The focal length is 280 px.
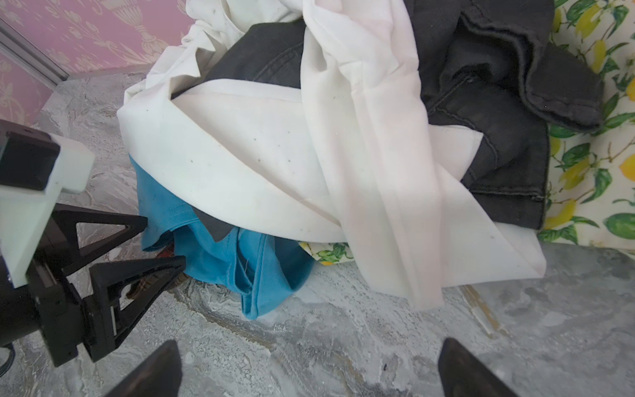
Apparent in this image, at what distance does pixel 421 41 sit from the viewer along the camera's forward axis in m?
0.226

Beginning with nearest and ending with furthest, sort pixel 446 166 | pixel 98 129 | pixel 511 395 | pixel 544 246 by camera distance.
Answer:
pixel 511 395, pixel 446 166, pixel 544 246, pixel 98 129

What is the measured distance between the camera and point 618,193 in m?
0.190

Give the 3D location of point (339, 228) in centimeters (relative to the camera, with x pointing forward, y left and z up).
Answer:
(19.7, -1.5, -1.9)

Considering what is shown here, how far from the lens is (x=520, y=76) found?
21.5 centimetres

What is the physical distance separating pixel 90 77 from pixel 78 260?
1.586 ft

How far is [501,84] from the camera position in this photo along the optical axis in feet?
0.796

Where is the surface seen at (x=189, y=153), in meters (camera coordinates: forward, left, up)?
(0.185, 0.087, 0.029)

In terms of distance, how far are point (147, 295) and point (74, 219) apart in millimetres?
94

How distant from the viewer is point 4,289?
0.572 feet

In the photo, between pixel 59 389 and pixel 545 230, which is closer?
pixel 545 230

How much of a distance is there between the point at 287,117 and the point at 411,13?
14.6 centimetres

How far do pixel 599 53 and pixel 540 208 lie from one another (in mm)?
134

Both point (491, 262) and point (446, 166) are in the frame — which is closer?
point (491, 262)

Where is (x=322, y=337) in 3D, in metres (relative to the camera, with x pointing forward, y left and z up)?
(0.245, -0.004, -0.113)

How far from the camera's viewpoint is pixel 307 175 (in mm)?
191

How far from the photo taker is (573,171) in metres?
0.218

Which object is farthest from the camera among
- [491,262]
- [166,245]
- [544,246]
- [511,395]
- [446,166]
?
[166,245]

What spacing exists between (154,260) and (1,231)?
0.310 ft

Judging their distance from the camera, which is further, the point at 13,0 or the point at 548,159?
the point at 13,0

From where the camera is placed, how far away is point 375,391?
22.0 centimetres

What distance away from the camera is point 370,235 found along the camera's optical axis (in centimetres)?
19.0

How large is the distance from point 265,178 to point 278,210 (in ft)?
0.073
